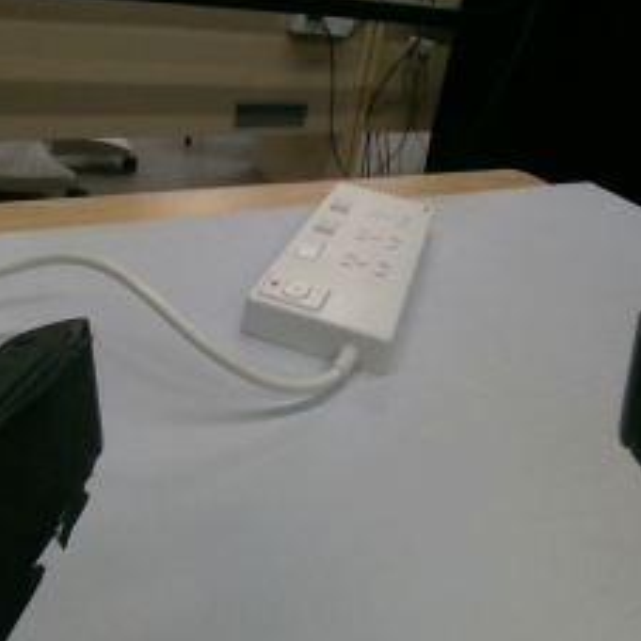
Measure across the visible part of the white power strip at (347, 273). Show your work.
Real size ≈ 8.2 cm
Edge pixels: (281, 256), (406, 289)
Apparent size = sqrt((406 - 281)^2 + (289 - 256)^2) = 129 px
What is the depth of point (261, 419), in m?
0.303
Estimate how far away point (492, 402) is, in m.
0.341
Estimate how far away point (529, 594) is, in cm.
24.0
